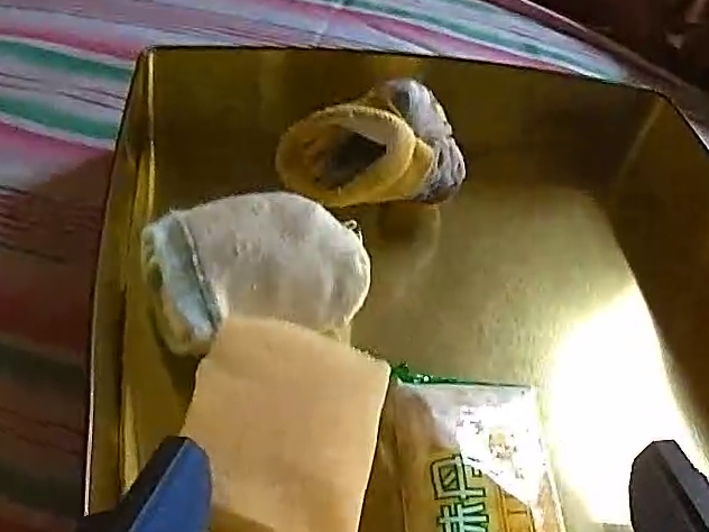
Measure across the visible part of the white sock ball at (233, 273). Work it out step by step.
Real size ≈ 7.8 cm
Edge pixels: (147, 284), (368, 258)
Size in pixels = sqrt((368 - 147)^2 + (284 - 258)^2) = 223 px
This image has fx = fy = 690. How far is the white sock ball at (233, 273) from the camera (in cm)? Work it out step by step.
Depth = focal length * real size / size in pixels = 690 * 7.8 / 223 = 24.1 cm
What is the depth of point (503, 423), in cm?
22.3
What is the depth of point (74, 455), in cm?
20.4
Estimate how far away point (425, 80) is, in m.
0.329
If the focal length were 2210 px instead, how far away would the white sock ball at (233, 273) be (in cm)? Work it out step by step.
Depth = focal length * real size / size in pixels = 2210 * 7.8 / 223 = 77.3 cm
